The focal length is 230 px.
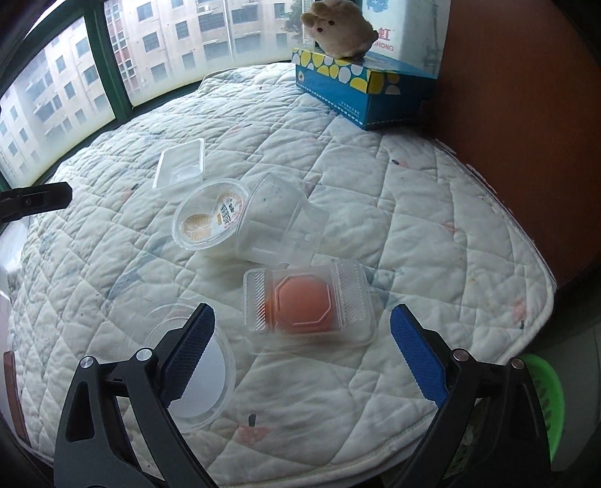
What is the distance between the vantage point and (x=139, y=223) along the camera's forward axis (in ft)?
0.686

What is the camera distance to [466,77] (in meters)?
0.173

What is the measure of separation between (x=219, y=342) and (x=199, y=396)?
1.72 inches

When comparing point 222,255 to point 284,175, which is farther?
point 284,175

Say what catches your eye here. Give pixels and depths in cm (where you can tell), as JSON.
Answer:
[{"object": "round clear lid", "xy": [203, 375]}, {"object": "quilted mattress", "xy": [432, 210], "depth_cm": 19.7}, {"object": "labelled round tub", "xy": [210, 218], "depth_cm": 18.4}, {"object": "clear clamshell box", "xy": [308, 306]}, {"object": "shallow clear tray", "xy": [180, 167]}, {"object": "tipped clear cup", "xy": [278, 225]}]

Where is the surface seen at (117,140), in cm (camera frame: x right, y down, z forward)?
(-40.9, -22.6, 35.2)

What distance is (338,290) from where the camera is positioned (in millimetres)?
159

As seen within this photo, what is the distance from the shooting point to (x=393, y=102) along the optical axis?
24.7 centimetres

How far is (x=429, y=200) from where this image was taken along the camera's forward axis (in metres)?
0.205

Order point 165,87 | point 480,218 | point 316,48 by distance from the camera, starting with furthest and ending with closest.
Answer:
point 165,87 > point 316,48 > point 480,218

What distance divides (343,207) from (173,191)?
0.177 metres

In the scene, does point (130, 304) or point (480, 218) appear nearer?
point (130, 304)

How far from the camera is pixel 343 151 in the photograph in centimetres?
25.2

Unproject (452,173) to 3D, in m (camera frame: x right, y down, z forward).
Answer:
(0.182, -0.084, 0.230)

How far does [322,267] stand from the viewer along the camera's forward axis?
0.171 m

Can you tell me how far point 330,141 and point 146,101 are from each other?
56.8 centimetres

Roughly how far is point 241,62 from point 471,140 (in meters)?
0.602

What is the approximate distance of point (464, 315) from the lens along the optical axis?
0.139 m
